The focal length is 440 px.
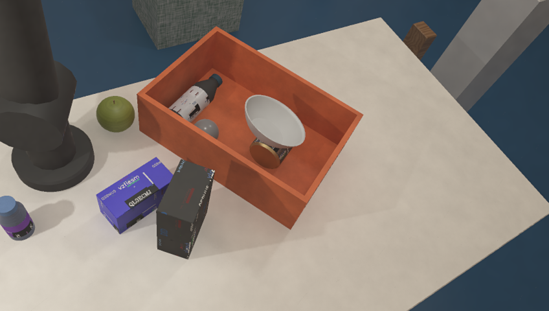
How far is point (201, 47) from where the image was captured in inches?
36.94

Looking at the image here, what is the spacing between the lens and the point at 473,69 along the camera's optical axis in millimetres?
1609

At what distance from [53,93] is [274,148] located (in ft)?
1.343

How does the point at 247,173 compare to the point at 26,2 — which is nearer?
the point at 26,2

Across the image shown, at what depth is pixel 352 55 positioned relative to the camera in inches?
47.17

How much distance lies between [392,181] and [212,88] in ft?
1.499

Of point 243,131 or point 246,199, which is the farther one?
point 243,131

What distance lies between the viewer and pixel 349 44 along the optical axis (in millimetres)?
1220

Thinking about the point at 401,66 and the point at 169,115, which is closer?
the point at 169,115

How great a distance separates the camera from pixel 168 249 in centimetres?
78.2

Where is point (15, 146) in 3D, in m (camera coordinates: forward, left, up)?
(0.701, 0.415, 0.015)

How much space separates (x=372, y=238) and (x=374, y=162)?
0.628 ft

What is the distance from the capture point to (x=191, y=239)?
0.722m

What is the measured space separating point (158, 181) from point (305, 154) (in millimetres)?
341

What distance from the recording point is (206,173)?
716 mm

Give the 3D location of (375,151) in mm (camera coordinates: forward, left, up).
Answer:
(1032, -238, 10)

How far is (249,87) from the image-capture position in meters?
1.039
